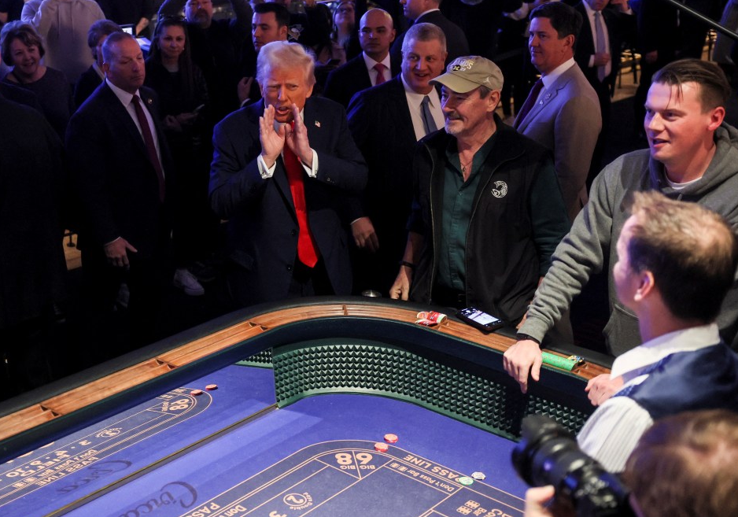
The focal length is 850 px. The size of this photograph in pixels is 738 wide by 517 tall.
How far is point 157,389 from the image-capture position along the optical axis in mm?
2304

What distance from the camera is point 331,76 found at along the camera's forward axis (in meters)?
4.88

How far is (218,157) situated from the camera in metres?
3.23

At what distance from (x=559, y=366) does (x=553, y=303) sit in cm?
19

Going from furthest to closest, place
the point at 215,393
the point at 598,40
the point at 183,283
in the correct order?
the point at 598,40 > the point at 183,283 > the point at 215,393

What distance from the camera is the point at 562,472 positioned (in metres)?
1.16

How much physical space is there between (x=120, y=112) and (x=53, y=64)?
234cm

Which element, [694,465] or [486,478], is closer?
[694,465]

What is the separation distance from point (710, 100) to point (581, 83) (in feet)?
5.70

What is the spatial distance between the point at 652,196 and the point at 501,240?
1354 millimetres

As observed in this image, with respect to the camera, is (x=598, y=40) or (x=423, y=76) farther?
(x=598, y=40)

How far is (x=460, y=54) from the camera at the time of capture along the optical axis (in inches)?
198

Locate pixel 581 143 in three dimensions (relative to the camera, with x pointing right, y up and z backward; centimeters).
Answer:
(95, 51, -383)

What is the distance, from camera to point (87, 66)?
5940 mm

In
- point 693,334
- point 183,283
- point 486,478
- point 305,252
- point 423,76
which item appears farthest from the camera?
point 183,283

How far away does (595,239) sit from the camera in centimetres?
240

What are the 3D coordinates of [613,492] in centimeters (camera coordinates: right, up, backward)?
(31, -30, -110)

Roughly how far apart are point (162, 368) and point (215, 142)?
118 centimetres

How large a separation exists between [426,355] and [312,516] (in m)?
0.71

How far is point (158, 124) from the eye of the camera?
418 cm

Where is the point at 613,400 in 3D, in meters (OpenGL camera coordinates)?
(0.39, -0.23, -1.37)

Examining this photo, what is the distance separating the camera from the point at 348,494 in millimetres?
2100

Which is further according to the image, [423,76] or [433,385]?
[423,76]
